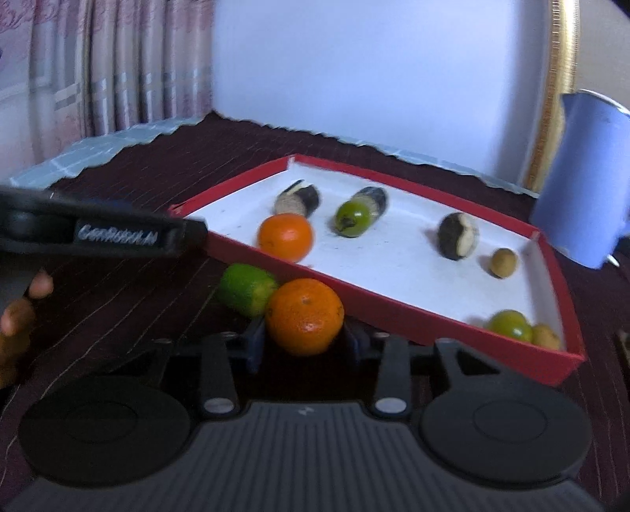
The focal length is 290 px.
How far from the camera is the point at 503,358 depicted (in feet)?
0.448

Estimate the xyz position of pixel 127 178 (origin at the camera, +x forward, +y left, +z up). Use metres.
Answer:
(0.362, 0.259, 0.106)

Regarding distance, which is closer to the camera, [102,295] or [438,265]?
[102,295]

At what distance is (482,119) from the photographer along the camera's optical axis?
64.2cm

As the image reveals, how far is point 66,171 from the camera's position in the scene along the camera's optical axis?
1.306 ft

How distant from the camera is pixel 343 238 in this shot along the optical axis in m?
0.265

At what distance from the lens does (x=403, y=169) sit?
1.496 feet

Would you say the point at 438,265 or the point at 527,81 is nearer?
the point at 438,265

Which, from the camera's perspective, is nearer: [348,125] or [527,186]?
[527,186]

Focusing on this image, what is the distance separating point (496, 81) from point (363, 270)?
0.742 meters

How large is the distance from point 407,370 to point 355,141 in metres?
0.605

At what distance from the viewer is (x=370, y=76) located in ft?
2.495

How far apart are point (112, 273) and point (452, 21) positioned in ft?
3.024

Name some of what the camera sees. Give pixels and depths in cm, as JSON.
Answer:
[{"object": "orange", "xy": [305, 315], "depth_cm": 12.6}, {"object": "green fruit", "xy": [247, 289], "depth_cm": 15.9}, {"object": "dark cloth", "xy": [130, 303], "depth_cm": 17.6}, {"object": "red tray", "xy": [398, 310], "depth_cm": 15.6}]

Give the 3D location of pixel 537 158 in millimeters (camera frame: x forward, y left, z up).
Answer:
(512, -556, 222)

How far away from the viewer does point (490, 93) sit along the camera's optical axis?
23.29 inches

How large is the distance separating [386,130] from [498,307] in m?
0.753

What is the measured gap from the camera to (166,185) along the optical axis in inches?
13.56
